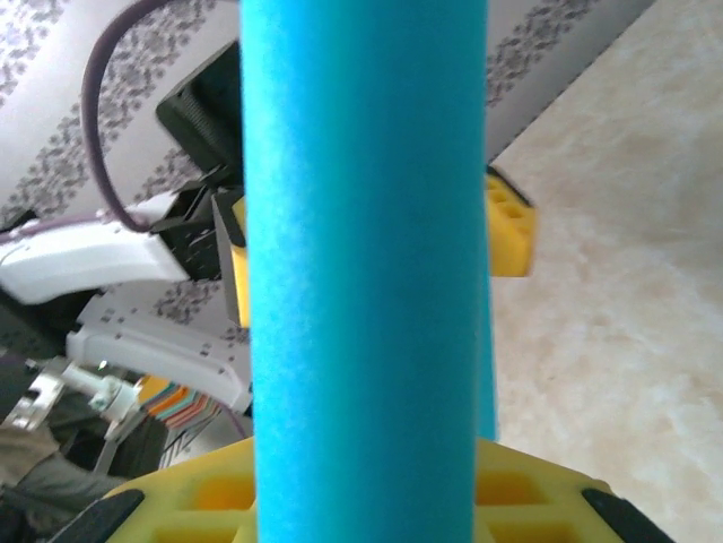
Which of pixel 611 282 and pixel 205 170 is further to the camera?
pixel 611 282

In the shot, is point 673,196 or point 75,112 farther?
point 75,112

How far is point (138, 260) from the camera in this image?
34.6 centimetres

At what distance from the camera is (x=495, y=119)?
740mm

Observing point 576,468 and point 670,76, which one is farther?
point 670,76

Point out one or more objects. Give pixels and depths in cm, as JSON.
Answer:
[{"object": "paper", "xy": [362, 282], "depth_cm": 4.5}]

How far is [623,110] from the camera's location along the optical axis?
21.53 inches

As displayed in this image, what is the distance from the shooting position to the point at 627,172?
484 millimetres

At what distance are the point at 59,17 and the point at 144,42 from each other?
0.327 ft

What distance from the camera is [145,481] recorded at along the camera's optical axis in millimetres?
67

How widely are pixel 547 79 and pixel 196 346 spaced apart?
673 mm

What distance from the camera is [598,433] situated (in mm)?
349

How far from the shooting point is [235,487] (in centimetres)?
7.2

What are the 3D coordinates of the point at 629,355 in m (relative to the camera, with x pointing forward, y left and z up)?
(0.365, -0.222, -0.066)

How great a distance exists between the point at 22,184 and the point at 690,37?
912mm

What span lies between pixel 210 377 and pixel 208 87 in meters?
0.315

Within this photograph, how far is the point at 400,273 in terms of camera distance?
0.045 meters

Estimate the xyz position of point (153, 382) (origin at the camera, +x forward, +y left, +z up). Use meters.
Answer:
(0.888, 0.419, -0.214)
